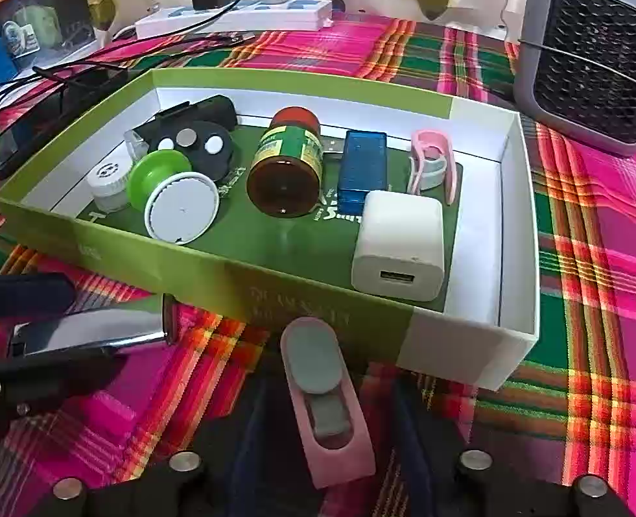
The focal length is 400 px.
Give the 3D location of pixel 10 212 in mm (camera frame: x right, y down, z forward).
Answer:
(-150, -25, 151)

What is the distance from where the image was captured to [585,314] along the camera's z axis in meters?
0.14

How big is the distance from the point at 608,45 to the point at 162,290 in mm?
294

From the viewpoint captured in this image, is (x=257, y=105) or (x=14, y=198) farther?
(x=257, y=105)

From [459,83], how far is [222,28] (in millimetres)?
296

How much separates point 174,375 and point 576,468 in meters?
0.14

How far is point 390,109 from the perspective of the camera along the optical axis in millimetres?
211

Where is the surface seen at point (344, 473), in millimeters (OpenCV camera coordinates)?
(7, 56, 93)

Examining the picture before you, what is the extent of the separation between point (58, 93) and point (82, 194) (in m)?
0.21

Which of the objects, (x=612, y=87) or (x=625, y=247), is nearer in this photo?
(x=625, y=247)

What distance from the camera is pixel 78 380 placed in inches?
4.50

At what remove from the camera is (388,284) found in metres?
0.14

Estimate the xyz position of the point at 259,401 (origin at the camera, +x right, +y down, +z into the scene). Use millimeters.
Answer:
(-16, 38, 101)

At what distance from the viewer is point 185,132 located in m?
0.18

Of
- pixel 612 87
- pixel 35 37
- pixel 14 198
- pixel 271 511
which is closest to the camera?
pixel 271 511

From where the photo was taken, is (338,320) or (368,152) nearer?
(338,320)

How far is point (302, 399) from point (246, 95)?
7.72 inches

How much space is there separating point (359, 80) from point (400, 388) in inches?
6.64

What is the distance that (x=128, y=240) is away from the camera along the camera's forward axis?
0.414 ft

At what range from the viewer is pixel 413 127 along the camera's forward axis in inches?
8.43

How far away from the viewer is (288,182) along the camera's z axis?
0.16 m

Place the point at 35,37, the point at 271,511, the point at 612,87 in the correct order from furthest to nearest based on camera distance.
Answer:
the point at 35,37 > the point at 612,87 > the point at 271,511

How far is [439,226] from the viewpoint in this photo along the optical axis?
0.481ft
